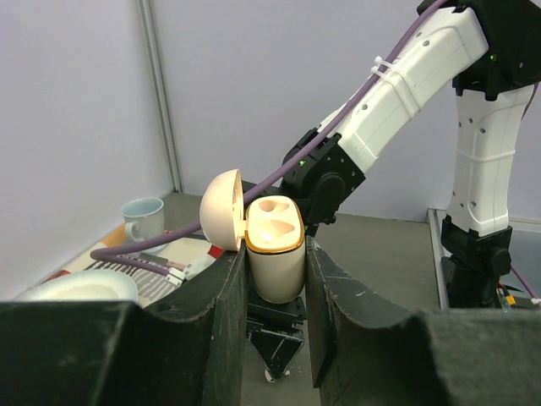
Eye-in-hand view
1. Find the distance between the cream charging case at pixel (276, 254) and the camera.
116 mm
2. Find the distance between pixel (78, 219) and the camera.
725 mm
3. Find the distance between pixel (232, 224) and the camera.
117 mm
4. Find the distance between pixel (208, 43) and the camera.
817 mm
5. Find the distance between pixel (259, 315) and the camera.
373 mm
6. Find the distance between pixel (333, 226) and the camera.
771 mm
